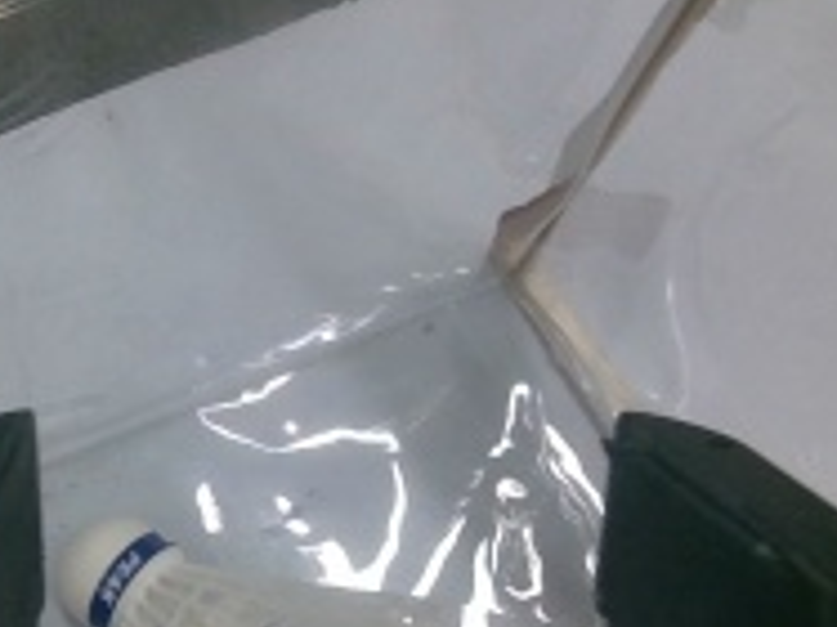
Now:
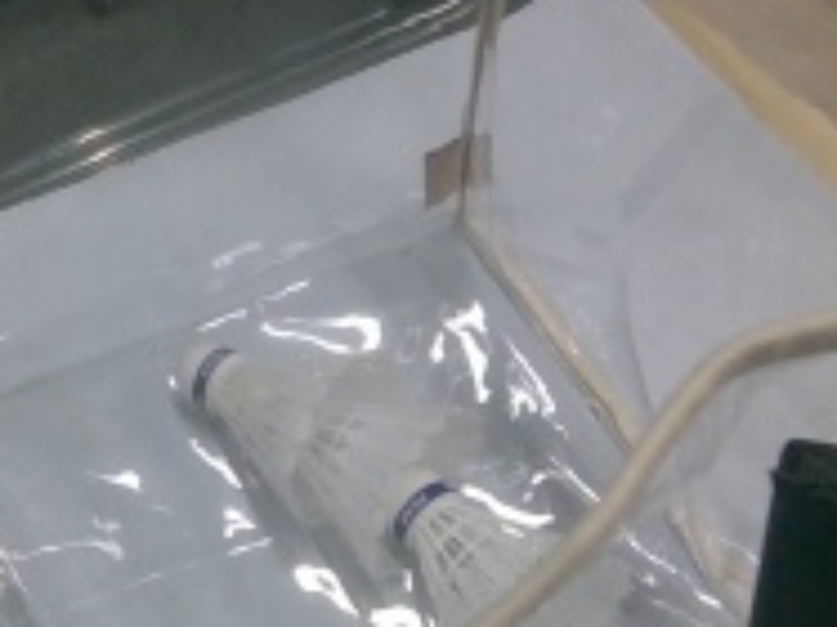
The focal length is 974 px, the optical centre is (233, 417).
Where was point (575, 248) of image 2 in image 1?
[687, 333]
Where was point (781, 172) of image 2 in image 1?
out of view
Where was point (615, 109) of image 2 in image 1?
[740, 93]
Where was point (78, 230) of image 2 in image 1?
out of view
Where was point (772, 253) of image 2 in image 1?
out of view
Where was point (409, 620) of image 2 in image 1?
out of view
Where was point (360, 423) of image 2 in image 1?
out of view
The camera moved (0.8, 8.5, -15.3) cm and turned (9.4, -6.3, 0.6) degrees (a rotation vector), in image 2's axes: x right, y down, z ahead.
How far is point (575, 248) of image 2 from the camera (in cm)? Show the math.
Same point in image 1: (687, 333)
Lens distortion: small
Corrected for the turn = (687, 333) rotated by (-9.4, 6.3, -0.6) degrees = (824, 487)
Disparity in x = 824 − 575 = 249 px
Pixels from centre = 824 − 233 = 591 px
Depth = (focal length × move right − pixels from centre × move ahead) / disparity = (974 × 0.8 − 591 × (-15.3)) / 249 = (779.2 − (-9042.3)) / 249 = 9821.5 / 249 = 39.4 cm
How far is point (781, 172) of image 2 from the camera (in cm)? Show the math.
Same point in image 1: out of view, so can't triangulate
Depth ≈ 39.8 cm
